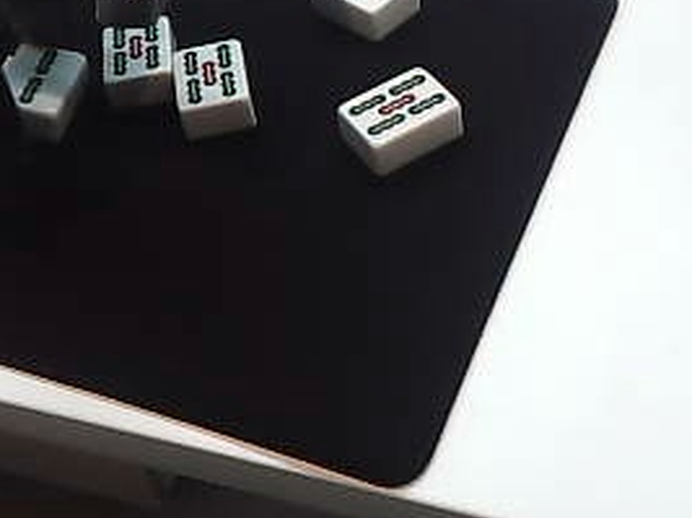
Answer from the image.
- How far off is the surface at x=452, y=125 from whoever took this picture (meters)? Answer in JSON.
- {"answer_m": 0.502}
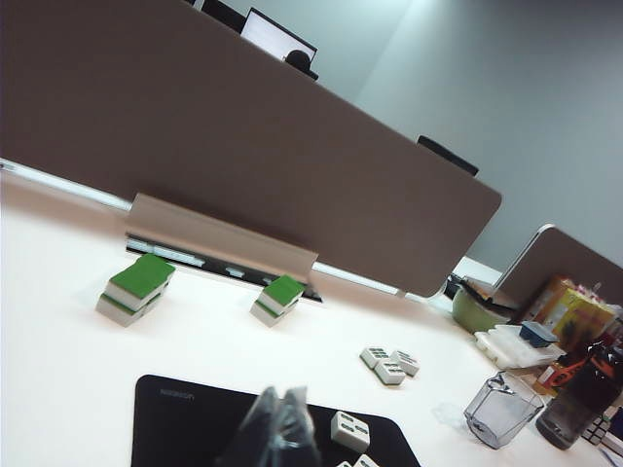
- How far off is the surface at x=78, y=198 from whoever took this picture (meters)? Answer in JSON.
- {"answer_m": 0.731}
